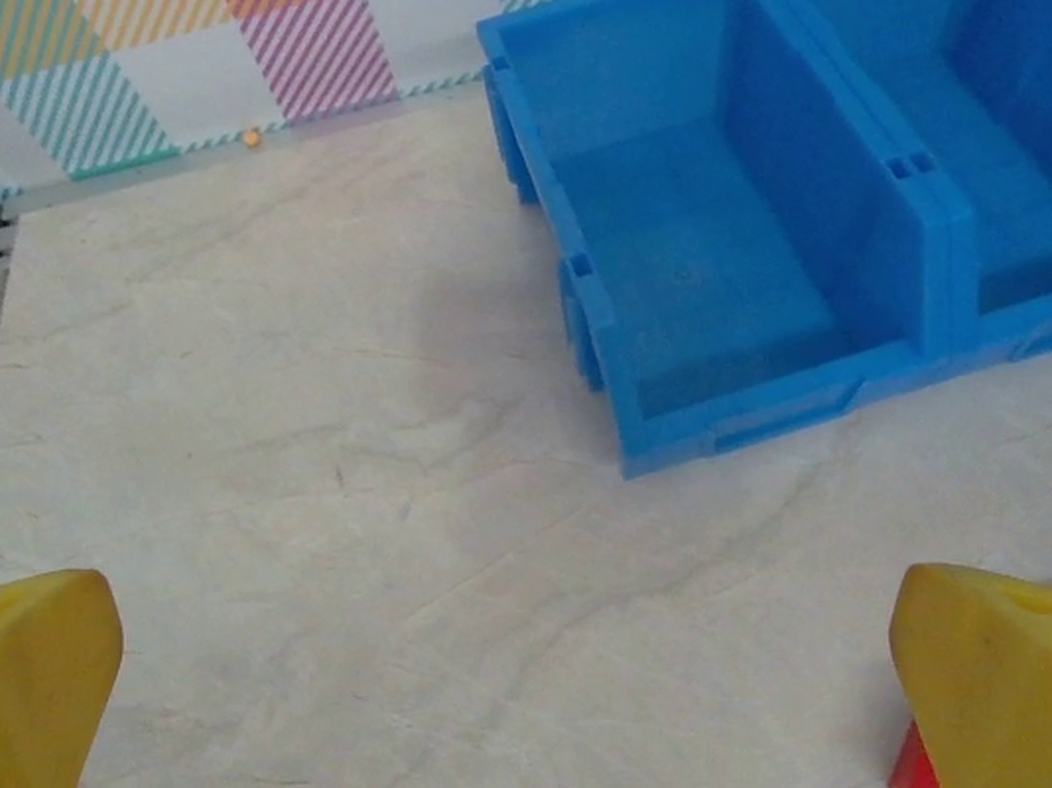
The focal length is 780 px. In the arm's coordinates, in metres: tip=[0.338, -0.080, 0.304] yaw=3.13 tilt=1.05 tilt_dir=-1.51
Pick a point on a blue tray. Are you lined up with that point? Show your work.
Blue tray: pixel (826, 158)
Spot straight below the gripper: (588, 772)
Error right in the picture: about 0.134 m
Error up in the picture: about 0.247 m
Picture right, in the arm's axes = (cos(yaw), sin(yaw)) = (cos(3.13), sin(3.13)) = (-1.000, 0.012)
Picture up, in the arm's axes = (-sin(yaw), cos(yaw)) = (-0.012, -1.000)
Move = error right * picture right + error up * picture up = 0.134 * (-1.000, 0.012) + 0.247 * (-0.012, -1.000) = (-0.137, -0.245) m
Goal = tip + move = (0.338, -0.080) + (-0.137, -0.245) = (0.201, -0.325) m
Length of the move = sqrt((-0.137)^2 + (-0.245)^2) = 0.281 m
Lined up (within 0.02 m)? 0.281 >= 0.02, so no
